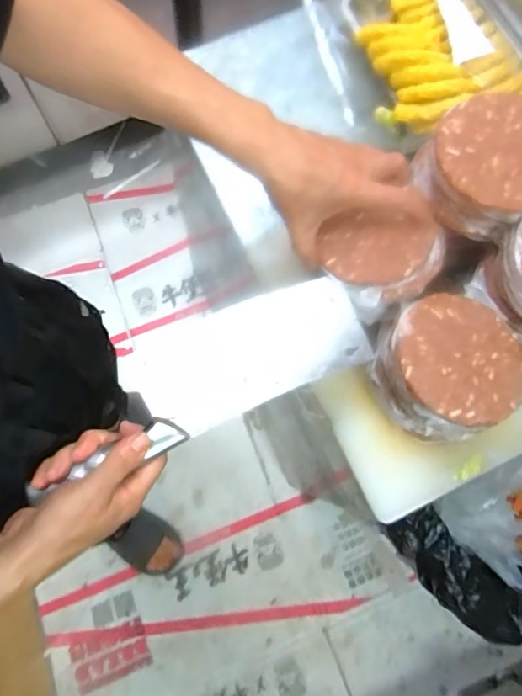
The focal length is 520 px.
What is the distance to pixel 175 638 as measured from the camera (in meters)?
1.23

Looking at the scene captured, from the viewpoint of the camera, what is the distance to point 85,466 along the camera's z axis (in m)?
0.41

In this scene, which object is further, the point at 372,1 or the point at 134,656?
the point at 134,656

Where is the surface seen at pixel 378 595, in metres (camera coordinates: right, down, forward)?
(0.247, 0.519, 1.248)

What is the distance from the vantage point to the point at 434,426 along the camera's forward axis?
1.495ft

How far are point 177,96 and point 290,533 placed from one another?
109.8 cm

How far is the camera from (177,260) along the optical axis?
139.3 cm

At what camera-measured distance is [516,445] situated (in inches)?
20.63

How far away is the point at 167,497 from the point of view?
4.205 feet

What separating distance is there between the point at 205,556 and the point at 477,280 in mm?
993

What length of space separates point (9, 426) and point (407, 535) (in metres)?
0.56

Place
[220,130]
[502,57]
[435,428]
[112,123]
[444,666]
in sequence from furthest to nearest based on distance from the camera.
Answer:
[112,123], [444,666], [502,57], [435,428], [220,130]

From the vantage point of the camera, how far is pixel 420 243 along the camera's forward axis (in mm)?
456

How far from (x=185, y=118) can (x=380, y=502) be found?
391mm

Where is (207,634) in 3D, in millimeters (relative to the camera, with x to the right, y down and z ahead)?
(-123, 603, 1227)

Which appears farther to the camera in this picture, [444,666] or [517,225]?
[444,666]

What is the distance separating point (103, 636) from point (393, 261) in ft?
3.76

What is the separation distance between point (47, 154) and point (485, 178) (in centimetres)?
130.7

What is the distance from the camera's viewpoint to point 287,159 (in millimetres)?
393

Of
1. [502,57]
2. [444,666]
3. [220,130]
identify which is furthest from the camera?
[444,666]

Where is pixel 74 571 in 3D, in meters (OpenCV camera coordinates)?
(-0.419, 0.479, 1.213)

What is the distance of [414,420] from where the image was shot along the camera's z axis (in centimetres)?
49.5

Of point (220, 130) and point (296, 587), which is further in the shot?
point (296, 587)
